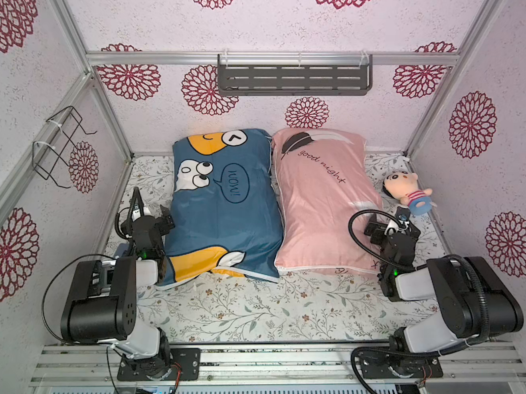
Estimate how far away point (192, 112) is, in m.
1.131
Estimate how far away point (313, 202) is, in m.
0.903
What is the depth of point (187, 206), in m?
0.972
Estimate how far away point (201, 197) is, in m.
1.019
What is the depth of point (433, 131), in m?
1.152
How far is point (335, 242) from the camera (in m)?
0.838
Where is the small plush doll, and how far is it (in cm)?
(401, 184), 103.8 cm
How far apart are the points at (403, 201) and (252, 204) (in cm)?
51.5
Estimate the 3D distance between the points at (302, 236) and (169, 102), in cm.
68.0
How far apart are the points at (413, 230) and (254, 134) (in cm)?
65.9
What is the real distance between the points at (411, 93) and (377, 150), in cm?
27.8
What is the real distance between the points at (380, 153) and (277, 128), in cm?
45.0
